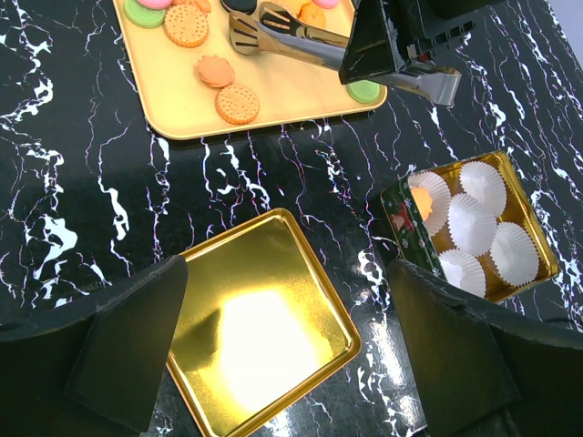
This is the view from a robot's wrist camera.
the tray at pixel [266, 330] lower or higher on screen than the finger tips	lower
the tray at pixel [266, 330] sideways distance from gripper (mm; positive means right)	-25
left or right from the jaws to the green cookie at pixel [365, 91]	right
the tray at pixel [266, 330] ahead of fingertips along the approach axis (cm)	6
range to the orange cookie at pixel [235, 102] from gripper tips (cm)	30
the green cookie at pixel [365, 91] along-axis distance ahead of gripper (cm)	35
